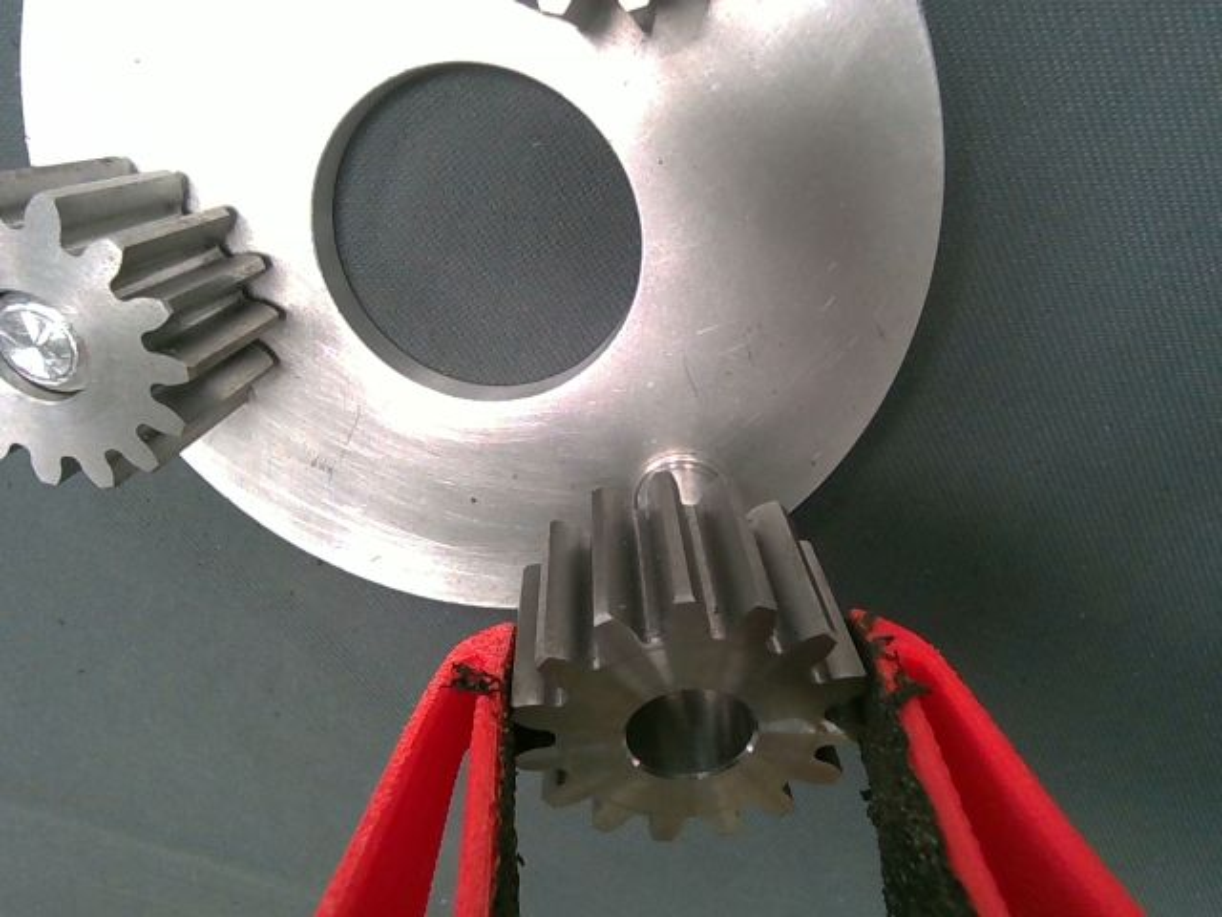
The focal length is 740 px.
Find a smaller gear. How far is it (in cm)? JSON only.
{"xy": [682, 686], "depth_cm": 8.2}
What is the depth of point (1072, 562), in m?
0.14
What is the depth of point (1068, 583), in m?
0.14
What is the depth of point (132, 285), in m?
0.09
